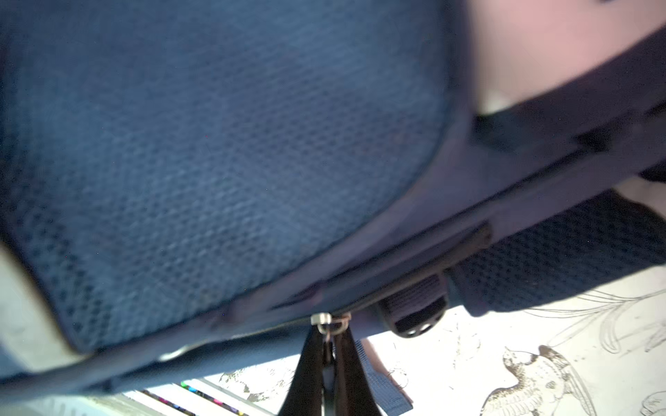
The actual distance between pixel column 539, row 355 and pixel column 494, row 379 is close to 0.039 m.
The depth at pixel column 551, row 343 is 0.182 m.
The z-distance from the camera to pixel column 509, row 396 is 0.198 m.
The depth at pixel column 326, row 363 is 0.072 m.
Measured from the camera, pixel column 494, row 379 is 0.194 m away.
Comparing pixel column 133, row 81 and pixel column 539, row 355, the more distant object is pixel column 539, row 355.
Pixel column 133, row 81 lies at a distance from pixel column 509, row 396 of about 0.302 m.
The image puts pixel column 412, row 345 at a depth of 0.191 m.
